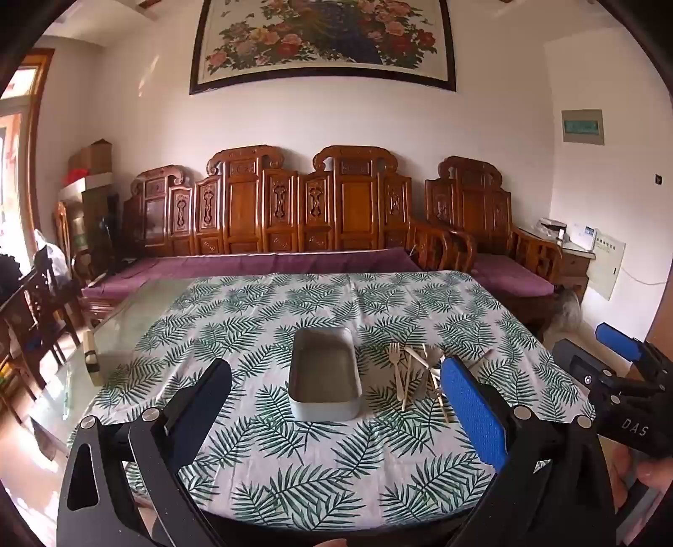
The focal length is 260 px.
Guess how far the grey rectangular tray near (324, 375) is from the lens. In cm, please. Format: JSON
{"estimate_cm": 49.7}
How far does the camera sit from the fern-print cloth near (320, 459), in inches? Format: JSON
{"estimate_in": 12.9}
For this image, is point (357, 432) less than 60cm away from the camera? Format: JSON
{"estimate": true}
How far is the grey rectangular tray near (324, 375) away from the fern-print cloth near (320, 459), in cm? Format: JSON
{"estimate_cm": 19.0}
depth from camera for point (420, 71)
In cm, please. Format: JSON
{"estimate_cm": 119.0}
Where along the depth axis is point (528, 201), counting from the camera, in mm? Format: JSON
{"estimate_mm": 1551}
